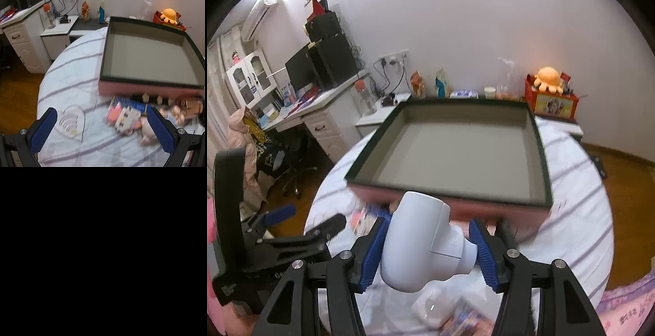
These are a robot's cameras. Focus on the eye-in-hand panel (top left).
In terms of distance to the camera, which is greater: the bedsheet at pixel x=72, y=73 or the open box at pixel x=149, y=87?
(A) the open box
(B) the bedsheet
(B)
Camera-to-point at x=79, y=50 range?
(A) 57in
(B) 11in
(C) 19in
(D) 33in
(B)
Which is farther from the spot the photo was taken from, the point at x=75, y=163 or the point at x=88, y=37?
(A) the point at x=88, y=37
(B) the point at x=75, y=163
(A)
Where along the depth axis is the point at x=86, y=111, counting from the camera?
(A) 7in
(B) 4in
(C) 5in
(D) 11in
(A)
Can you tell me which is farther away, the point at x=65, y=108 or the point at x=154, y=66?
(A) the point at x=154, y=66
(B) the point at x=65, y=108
(A)
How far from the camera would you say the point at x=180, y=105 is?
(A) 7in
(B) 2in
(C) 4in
(A)
